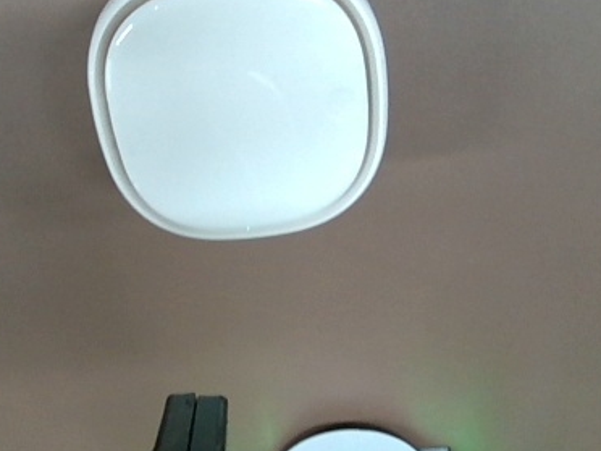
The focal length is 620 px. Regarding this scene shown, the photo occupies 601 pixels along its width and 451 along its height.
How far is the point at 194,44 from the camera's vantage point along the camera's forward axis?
25.6 cm

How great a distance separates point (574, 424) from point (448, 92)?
0.338m

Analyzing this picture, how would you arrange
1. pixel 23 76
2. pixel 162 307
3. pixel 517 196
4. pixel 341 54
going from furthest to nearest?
1. pixel 162 307
2. pixel 517 196
3. pixel 23 76
4. pixel 341 54

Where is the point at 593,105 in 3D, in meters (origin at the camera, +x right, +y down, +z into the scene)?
(0.193, -0.080, 0.427)

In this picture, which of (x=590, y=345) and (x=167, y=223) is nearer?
(x=167, y=223)

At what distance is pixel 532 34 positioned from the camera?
400 millimetres

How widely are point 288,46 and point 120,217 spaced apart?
24.1 cm

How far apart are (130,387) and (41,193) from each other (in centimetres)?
19.5

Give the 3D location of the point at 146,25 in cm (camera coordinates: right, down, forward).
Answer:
(-6.4, -8.4, 25.1)

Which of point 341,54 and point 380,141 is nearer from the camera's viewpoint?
point 341,54

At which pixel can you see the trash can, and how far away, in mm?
[239, 110], 271 mm

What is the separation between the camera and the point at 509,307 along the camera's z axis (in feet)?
1.668

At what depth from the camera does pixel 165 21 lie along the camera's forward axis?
0.251 meters

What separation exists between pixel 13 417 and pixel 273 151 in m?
0.419

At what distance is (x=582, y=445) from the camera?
1.939 feet

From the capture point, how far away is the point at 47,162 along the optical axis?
1.394ft

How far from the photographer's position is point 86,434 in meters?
0.561

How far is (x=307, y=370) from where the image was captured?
53.3 centimetres
